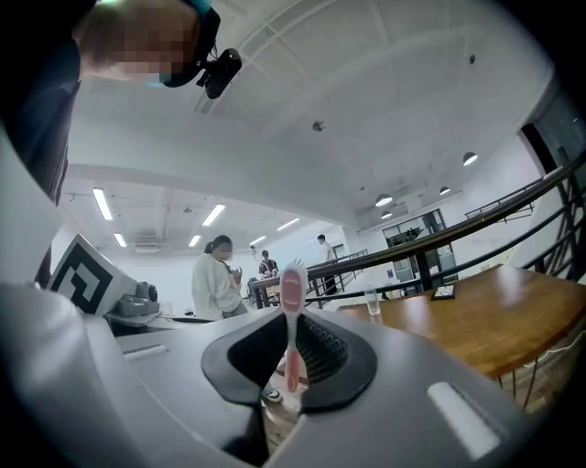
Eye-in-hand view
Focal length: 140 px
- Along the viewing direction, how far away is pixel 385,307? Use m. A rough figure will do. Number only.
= 0.60
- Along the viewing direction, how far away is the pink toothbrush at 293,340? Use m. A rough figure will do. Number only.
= 0.09
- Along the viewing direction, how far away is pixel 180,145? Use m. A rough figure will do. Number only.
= 1.18
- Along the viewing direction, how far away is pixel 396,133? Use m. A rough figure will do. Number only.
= 2.60
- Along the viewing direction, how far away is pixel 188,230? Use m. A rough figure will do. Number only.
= 4.96
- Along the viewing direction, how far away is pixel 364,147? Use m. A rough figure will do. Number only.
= 3.03
